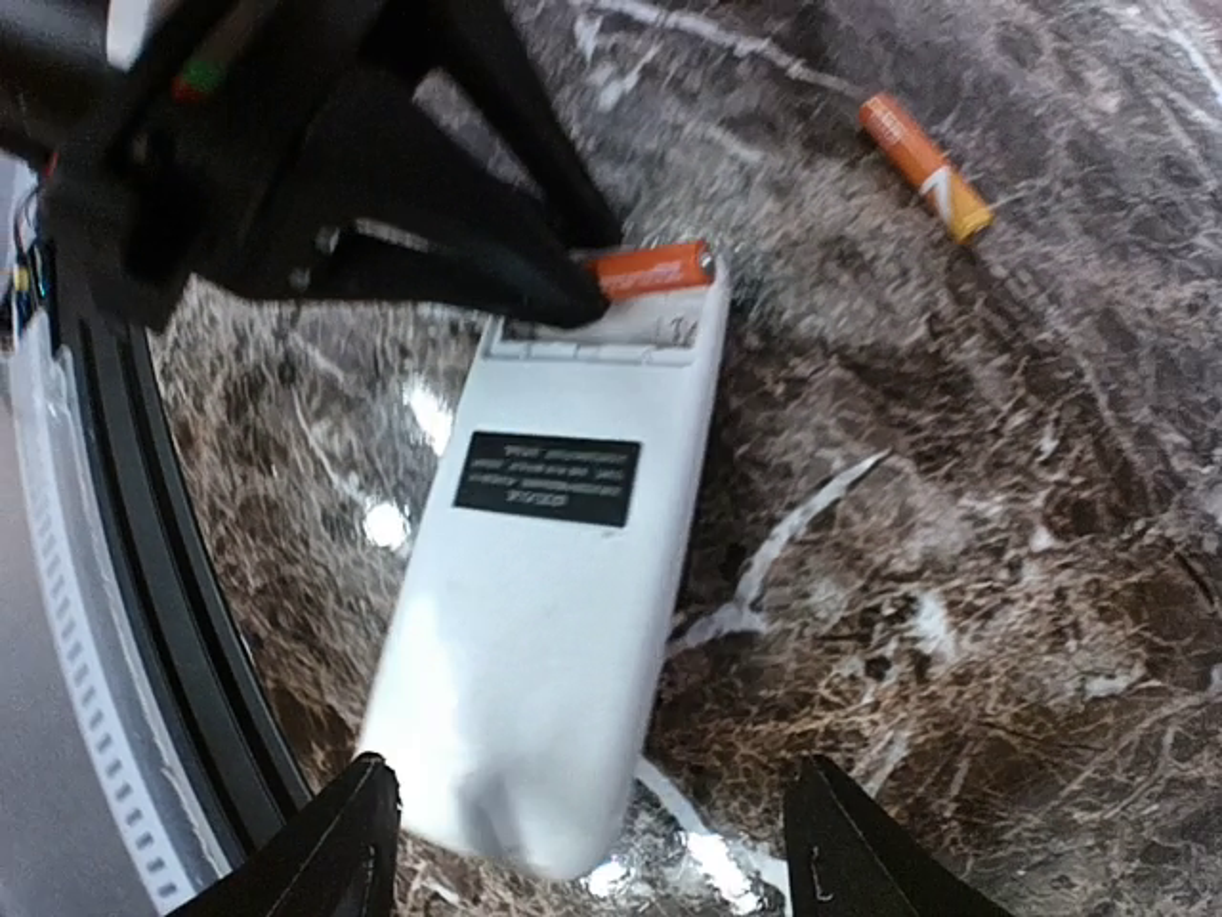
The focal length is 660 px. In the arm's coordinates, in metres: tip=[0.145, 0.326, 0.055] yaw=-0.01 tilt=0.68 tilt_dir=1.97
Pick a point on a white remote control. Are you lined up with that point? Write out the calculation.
White remote control: at (524, 654)
Spot straight below the gripper: (612, 775)
Gap right in the picture ≈ -0.017 m
Gap up in the picture ≈ 0.021 m
Picture right, in the arm's axes = (cos(yaw), sin(yaw)) = (cos(-0.01), sin(-0.01)) = (1.000, -0.010)
Picture up, in the arm's axes = (-sin(yaw), cos(yaw)) = (0.010, 1.000)
Move = gap right · picture right + gap up · picture up = -0.017 · (1.000, -0.010) + 0.021 · (0.010, 1.000) = (-0.017, 0.021) m
Target = tip + move = (0.145, 0.326) + (-0.017, 0.021) = (0.128, 0.347) m
Distance to move = √((-0.017)² + 0.021²) = 0.027 m
Lined up (within 0.02 m)? 0.027 ≥ 0.02, so no
